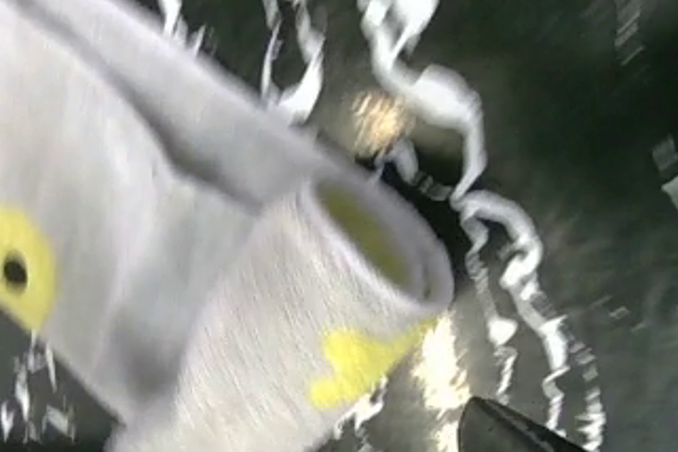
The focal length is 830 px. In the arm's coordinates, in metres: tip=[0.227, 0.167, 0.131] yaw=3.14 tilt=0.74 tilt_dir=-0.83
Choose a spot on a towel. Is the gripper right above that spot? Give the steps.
Towel: pixel (212, 227)
Where the gripper would land: (404, 287)
Offset right in the picture ≈ -0.079 m
Offset up in the picture ≈ 0.001 m
Picture right, in the arm's axes = (cos(yaw), sin(yaw)) = (cos(3.14), sin(3.14)) = (-1.000, 0.002)
Picture up, in the arm's axes = (-sin(yaw), cos(yaw)) = (-0.002, -1.000)
Move = offset right × picture right + offset up × picture up = -0.079 × (-1.000, 0.002) + 0.001 × (-0.002, -1.000) = (0.079, -0.001) m
New position = tip + move = (0.227, 0.167) + (0.079, -0.001) = (0.306, 0.166) m
Length of the move = √(0.079² + (-0.001)²) = 0.079 m
Lined up (within 0.02 m)? 0.079 ≥ 0.02, so no
